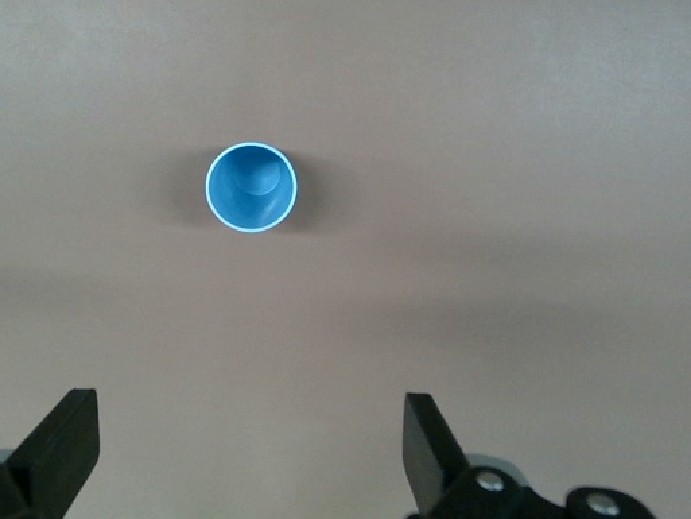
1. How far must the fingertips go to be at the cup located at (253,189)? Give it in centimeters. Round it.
roughly 40 cm
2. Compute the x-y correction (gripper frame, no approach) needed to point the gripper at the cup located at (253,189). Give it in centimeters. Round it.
left: 2 cm, up: 4 cm
